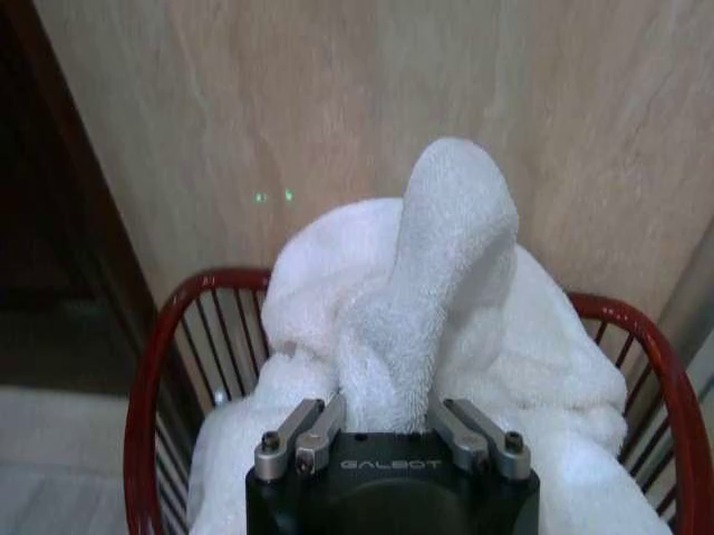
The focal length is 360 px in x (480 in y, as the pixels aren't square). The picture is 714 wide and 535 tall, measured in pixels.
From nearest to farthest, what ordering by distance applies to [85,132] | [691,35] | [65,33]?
[691,35], [65,33], [85,132]

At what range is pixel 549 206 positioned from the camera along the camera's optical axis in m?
0.276

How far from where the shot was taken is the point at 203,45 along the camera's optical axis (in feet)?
0.829

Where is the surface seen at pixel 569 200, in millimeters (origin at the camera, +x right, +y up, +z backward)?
(159, 42, -271)

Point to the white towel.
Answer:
[446, 290]

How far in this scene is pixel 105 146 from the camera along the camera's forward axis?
305mm

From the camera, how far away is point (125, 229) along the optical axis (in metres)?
0.348

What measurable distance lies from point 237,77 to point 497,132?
188mm

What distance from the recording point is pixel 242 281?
329 mm

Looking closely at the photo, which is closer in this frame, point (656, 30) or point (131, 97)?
point (656, 30)

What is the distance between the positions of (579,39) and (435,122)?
0.092 m

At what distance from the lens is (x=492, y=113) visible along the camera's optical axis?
0.248 metres

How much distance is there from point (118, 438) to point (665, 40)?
3.023ft

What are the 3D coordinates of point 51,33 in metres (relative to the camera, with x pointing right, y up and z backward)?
(-0.224, 0.132, -0.264)

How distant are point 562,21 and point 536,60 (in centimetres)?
2.0

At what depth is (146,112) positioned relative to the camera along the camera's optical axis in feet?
0.934

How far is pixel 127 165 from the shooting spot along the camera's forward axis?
12.30 inches

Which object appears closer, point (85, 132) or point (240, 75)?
point (240, 75)
